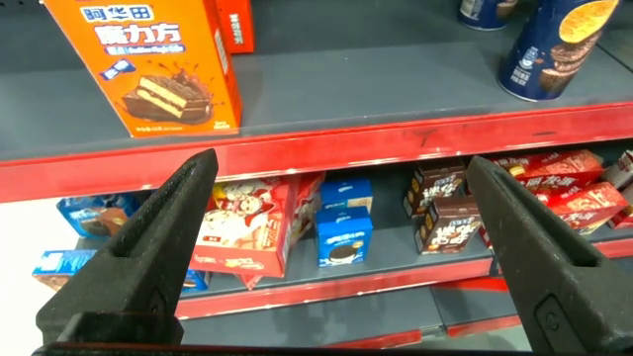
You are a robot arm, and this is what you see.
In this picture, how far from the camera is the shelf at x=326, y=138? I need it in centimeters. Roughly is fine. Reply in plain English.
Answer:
The depth of the shelf at x=326, y=138 is 31 cm.
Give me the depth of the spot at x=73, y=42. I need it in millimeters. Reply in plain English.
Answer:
From the viewpoint of this photo, the spot at x=73, y=42 is 227 mm away.
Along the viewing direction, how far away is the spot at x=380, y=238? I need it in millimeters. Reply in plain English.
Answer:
The range from the camera to the spot at x=380, y=238 is 703 mm.
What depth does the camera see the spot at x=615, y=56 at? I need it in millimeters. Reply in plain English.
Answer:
The estimated depth of the spot at x=615, y=56 from the camera is 393 mm.
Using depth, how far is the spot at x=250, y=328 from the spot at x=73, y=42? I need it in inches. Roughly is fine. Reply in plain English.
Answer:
Taking depth into account, the spot at x=250, y=328 and the spot at x=73, y=42 are 35 in apart.
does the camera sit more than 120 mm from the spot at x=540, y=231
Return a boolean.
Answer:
False
